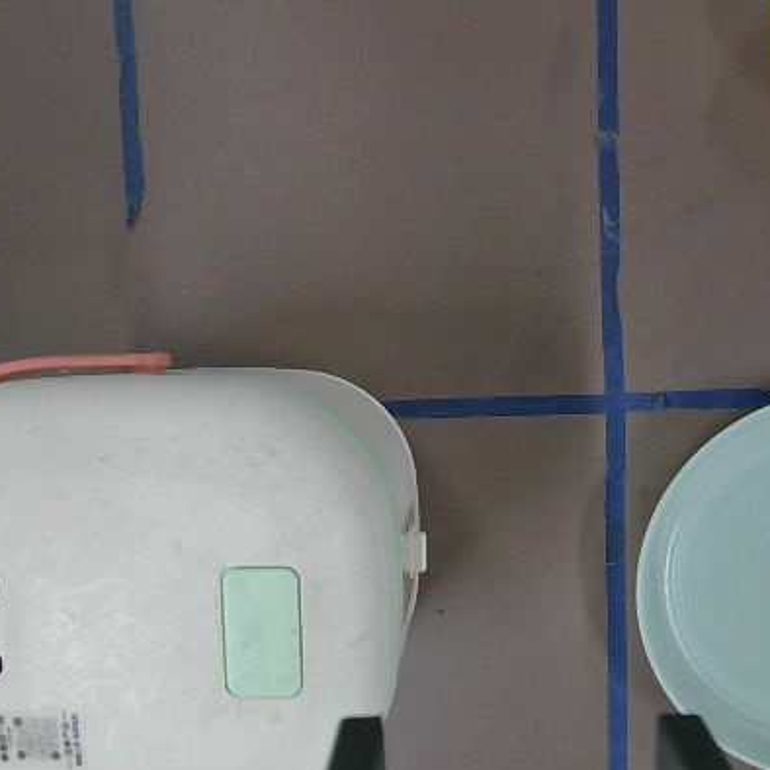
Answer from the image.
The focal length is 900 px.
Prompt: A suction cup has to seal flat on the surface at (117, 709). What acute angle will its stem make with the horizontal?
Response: 89°

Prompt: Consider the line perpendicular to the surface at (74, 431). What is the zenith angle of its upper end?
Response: 22°

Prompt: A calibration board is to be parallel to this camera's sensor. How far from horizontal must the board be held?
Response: 10°

